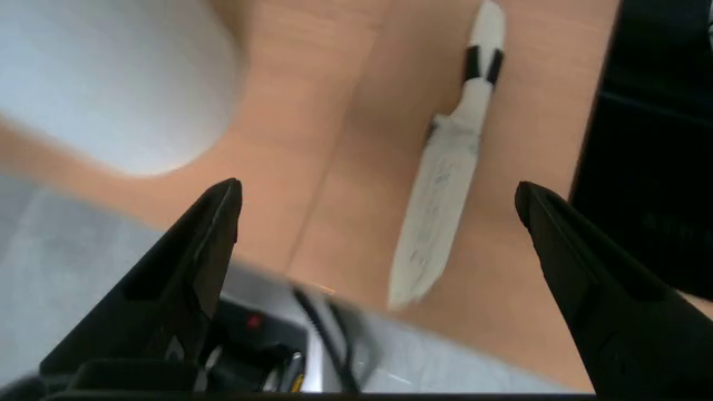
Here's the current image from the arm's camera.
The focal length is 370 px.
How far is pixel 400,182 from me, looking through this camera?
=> ~0.309 meters
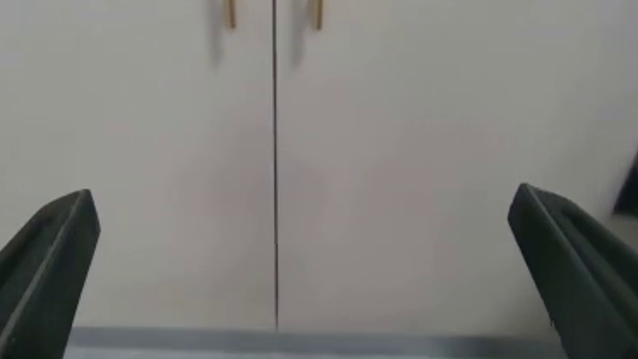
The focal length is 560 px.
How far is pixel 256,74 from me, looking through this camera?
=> ~0.609 meters
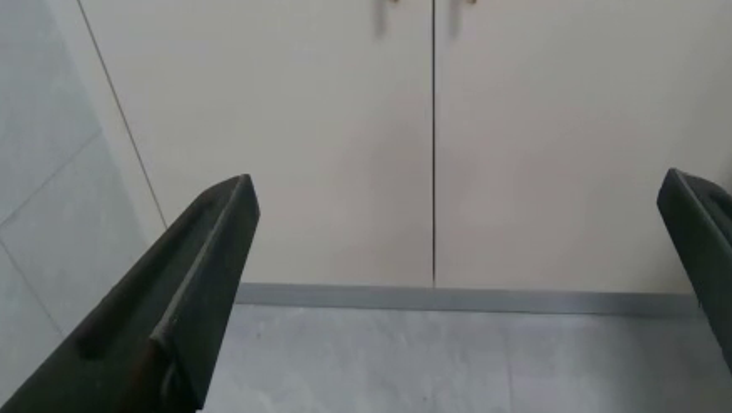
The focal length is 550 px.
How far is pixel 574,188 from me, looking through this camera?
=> ~0.740 meters
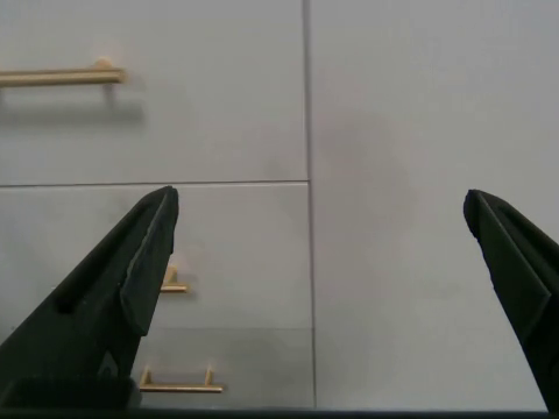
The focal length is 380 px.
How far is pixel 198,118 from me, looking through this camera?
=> ~0.324 meters
